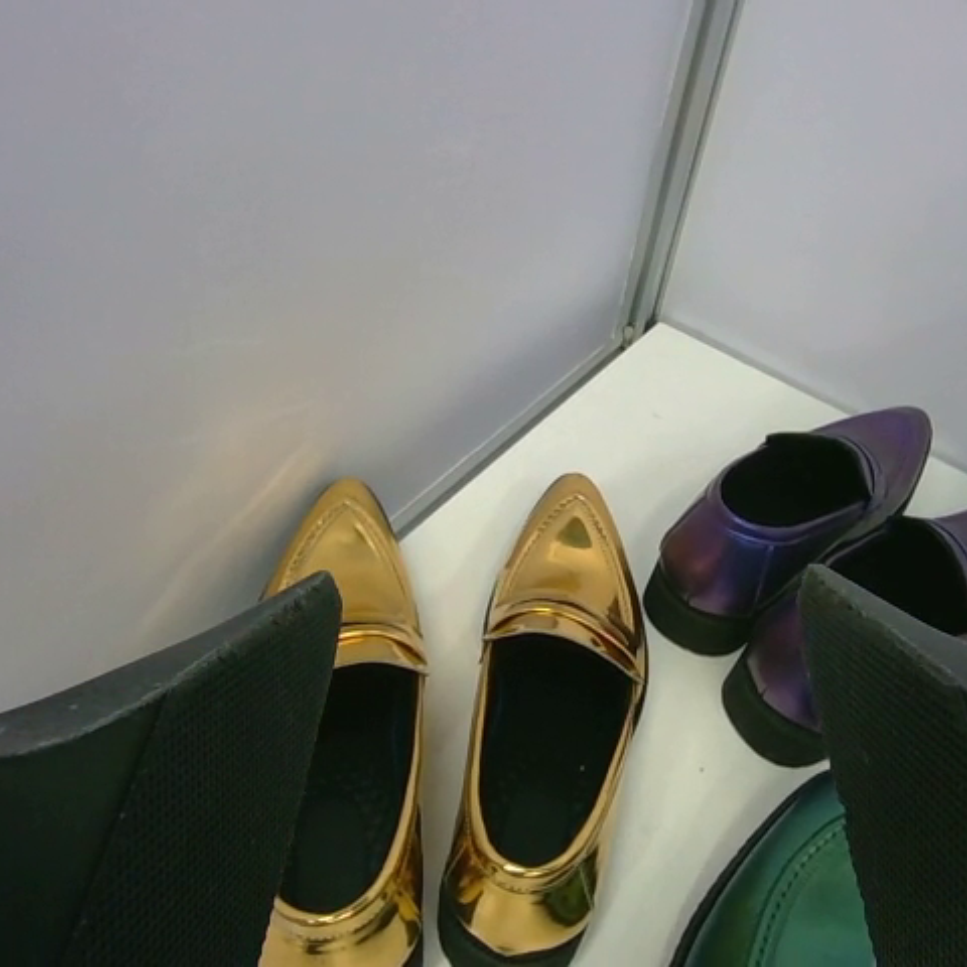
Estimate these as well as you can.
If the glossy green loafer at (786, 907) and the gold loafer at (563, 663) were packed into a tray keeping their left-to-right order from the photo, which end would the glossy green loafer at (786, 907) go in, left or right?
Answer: right
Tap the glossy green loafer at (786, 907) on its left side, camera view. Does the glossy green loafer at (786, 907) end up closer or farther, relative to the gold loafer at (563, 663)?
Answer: farther
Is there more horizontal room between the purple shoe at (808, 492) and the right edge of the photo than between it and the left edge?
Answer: no
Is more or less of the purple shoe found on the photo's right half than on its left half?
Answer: more
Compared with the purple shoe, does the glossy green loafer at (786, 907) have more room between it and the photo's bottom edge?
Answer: no
